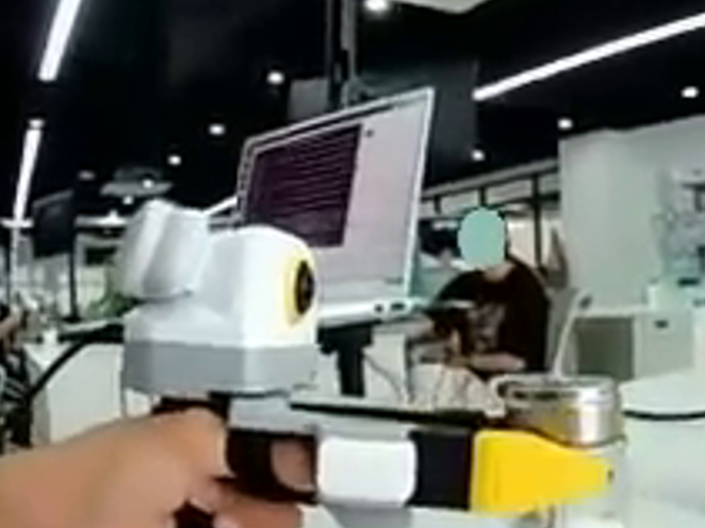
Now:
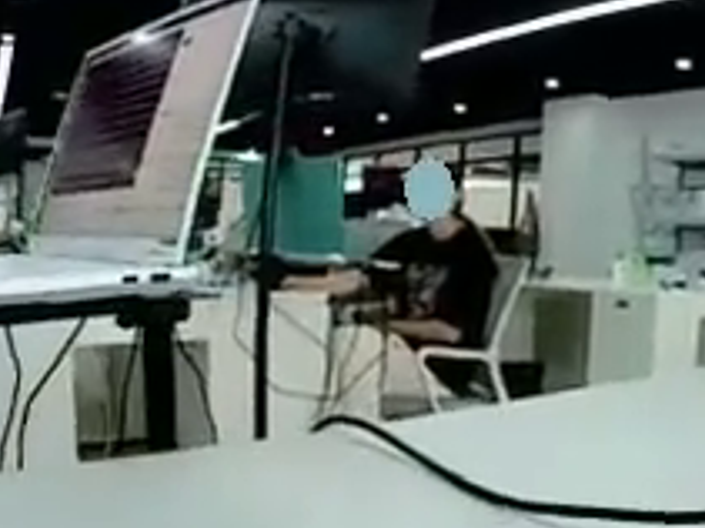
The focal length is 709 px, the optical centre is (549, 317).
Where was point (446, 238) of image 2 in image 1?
[500, 278]
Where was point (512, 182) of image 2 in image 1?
[534, 221]
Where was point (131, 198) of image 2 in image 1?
[342, 253]
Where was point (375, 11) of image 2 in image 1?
[424, 77]
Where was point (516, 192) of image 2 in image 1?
[539, 230]
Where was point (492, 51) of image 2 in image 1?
[508, 99]
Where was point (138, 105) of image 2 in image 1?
[326, 183]
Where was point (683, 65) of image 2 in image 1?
[689, 93]
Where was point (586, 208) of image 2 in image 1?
[611, 239]
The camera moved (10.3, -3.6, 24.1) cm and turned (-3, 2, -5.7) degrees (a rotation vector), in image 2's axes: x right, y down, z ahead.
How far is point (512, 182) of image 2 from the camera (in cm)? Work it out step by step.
Match in image 1: (534, 221)
Lens distortion: small
With the camera's turn undone = (534, 221) rotated by (3, -2, 5.7) degrees = (521, 181)
Parallax in x = 521 - 512 = 9 px, too small to triangulate
Depth: about 543.3 cm
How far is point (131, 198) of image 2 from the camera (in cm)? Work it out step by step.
Match in image 1: (342, 253)
Lens distortion: too large to triangulate
Depth: about 51.3 cm
